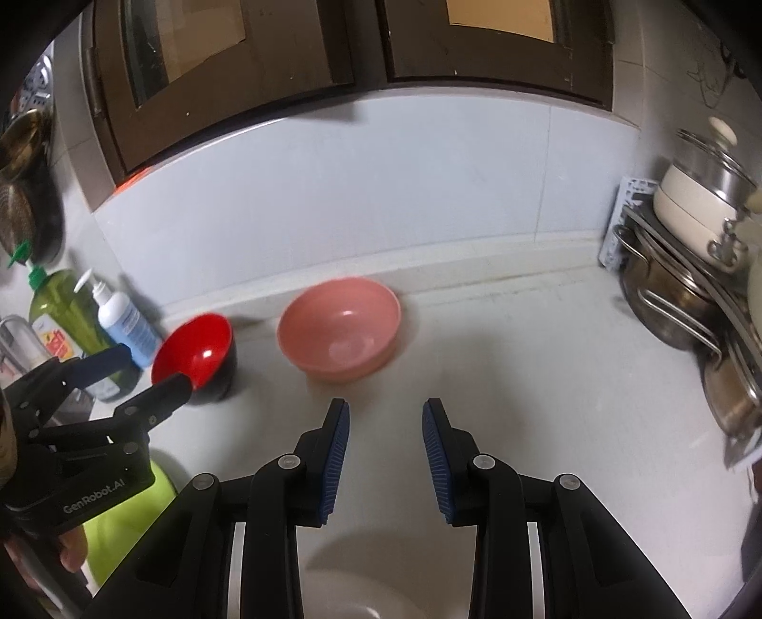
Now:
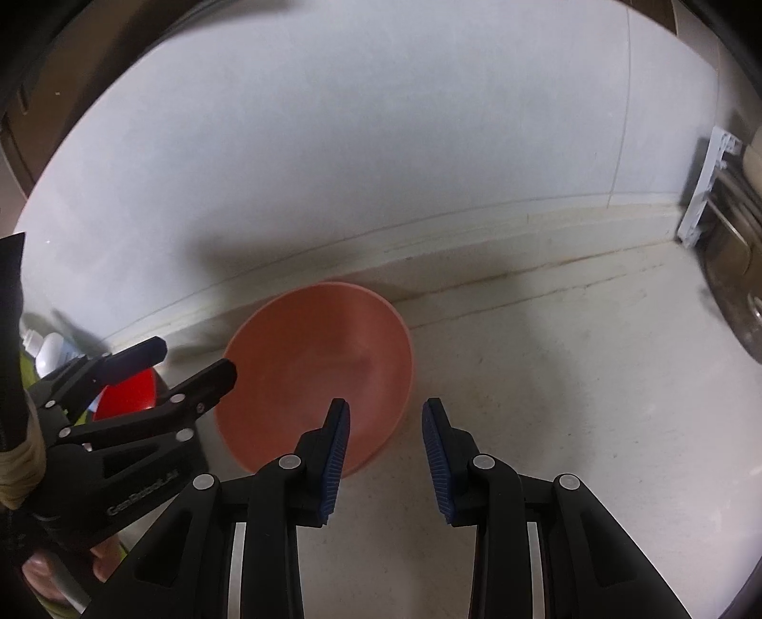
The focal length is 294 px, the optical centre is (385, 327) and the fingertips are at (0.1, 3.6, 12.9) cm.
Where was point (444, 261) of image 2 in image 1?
[419, 272]
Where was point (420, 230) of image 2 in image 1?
[405, 253]
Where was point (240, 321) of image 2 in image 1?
[287, 300]
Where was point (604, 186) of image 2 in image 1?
[530, 226]
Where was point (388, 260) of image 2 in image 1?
[384, 268]
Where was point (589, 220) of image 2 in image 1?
[520, 250]
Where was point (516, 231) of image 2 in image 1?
[467, 256]
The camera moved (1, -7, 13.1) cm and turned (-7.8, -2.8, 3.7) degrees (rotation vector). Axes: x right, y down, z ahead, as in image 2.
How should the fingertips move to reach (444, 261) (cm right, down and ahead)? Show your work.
Match in image 1: (419, 272)
Lens distortion: small
Without the rotation = (419, 272) rotated by (7.8, 2.8, -3.7) degrees = (430, 226)
Shift in y = 226 - 261 = -35 px
Pixels from centre = 226 - 327 = -101 px
Depth = (focal length * move down - pixels from centre * move ahead) / shift = (294 * (-7) - (-101) * 13.1) / (-35) = (-2058 - (-1323.1)) / (-35) = -734.9 / (-35) = 21.0 cm
Right of the camera ~ 4.4 cm
Down from the camera ~ -4.9 cm
Offset = (right, down, depth) - fingertips = (4.4, -4.9, 21.0) - (0.1, 3.6, 12.9) = (4.3, -8.5, 8.1) cm
Between the fingers? no
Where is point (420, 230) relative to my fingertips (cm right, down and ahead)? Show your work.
Match in image 1: (405, 253)
Lens distortion: small
Without the rotation = (405, 253) rotated by (7.8, 2.8, -3.7) degrees = (414, 207)
Shift in y = 207 - 230 = -23 px
Pixels from centre = 207 - 327 = -120 px
Depth = (focal length * move down - pixels from centre * move ahead) / shift = (294 * (-7) - (-120) * 13.1) / (-23) = (-2058 - (-1572)) / (-23) = -486 / (-23) = 21.1 cm
Right of the camera ~ 2.7 cm
Down from the camera ~ -7.3 cm
Offset = (right, down, depth) - fingertips = (2.7, -7.3, 21.1) - (0.1, 3.6, 12.9) = (2.6, -10.9, 8.2) cm
Between the fingers? no
